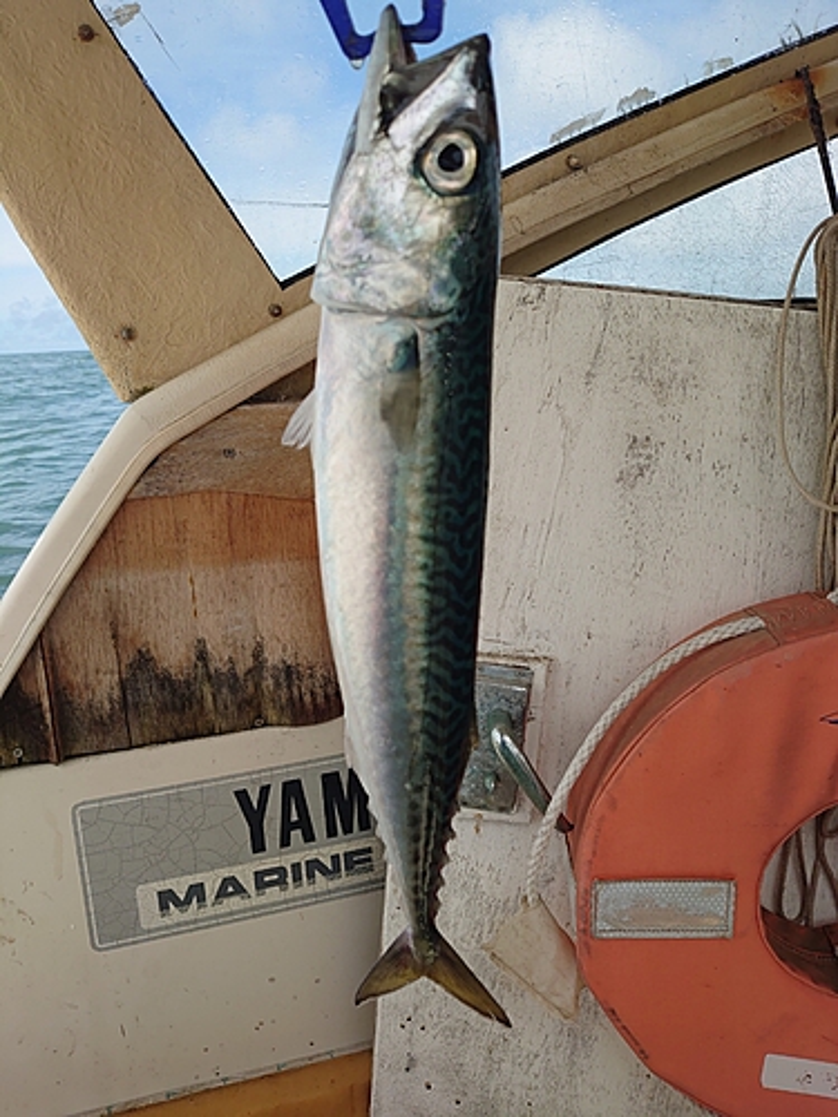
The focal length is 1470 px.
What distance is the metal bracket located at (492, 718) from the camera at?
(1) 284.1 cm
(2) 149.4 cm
(2) 149.4 cm
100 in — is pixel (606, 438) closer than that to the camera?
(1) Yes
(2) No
(1) Yes
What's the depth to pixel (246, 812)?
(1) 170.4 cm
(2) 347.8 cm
(1) 170.4 cm
